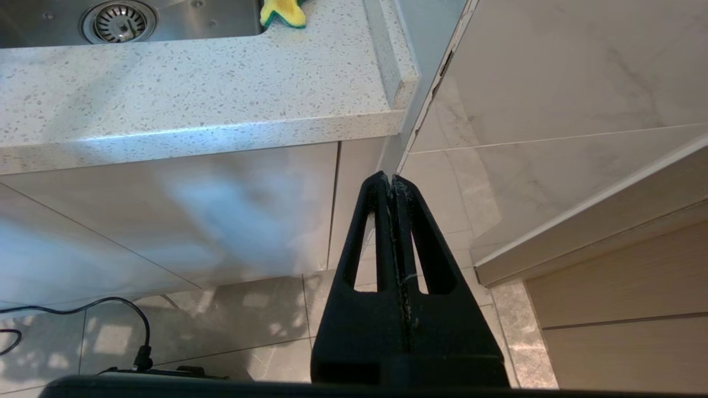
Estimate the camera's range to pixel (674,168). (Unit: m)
0.48 meters.
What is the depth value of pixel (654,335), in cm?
74 centimeters.
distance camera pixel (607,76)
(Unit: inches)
11 inches.
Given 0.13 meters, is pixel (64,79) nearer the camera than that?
No.
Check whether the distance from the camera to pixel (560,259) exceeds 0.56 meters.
Yes.
